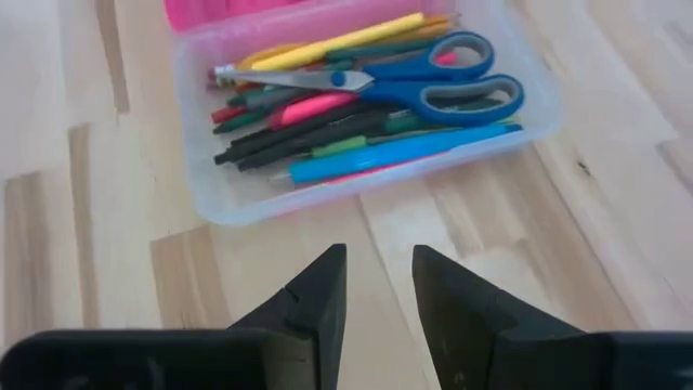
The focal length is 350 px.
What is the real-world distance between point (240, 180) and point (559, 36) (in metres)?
0.26

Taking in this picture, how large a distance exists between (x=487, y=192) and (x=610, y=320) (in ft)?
0.32

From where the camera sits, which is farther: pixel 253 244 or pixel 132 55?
pixel 132 55

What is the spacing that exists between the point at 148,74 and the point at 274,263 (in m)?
0.17

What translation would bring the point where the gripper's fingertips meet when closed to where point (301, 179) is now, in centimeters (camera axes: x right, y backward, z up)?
(-3.9, -10.9, 3.0)

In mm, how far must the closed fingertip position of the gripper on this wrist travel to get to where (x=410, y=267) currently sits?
107

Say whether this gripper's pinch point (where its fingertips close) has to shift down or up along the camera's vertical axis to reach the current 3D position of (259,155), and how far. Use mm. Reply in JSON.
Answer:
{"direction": "up", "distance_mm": 45}

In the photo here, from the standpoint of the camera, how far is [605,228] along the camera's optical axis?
0.22 metres

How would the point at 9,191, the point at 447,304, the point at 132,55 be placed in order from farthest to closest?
1. the point at 132,55
2. the point at 9,191
3. the point at 447,304

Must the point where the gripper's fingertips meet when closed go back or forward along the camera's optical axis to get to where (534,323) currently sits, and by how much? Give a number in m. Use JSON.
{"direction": "back", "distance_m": 0.048}

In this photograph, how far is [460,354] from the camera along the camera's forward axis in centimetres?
7.3

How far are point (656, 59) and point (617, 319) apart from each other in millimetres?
194

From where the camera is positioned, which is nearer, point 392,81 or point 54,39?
point 392,81

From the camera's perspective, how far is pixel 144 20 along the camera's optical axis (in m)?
0.27

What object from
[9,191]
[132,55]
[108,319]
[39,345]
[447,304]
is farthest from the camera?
[132,55]

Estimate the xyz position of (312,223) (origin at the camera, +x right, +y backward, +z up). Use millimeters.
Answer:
(-22, -219, -16)

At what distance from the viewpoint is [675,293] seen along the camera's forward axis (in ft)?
0.67

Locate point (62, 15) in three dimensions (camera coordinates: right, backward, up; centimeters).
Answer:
(-22.6, -27.6, 14.4)

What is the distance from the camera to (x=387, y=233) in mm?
217

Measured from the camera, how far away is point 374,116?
0.735 feet

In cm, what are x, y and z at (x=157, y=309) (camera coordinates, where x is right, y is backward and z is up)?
(-11.1, -20.4, -6.5)

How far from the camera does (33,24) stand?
0.27m

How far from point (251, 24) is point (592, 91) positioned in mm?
253

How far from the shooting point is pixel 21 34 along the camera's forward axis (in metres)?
0.27

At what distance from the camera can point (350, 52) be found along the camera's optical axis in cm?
24.3

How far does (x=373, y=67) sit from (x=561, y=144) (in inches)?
5.34
